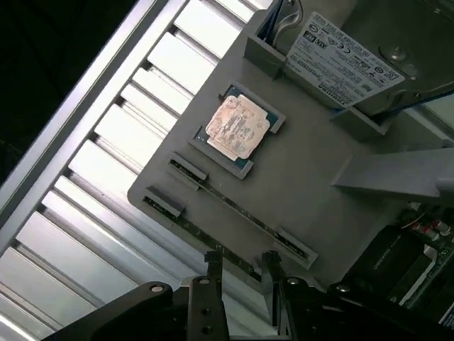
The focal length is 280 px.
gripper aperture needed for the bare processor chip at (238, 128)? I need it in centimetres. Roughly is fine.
4 centimetres
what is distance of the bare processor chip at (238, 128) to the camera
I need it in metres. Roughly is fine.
0.23 metres
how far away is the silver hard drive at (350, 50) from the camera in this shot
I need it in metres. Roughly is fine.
0.15 metres
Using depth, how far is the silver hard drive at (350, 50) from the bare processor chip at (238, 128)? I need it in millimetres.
101 millimetres
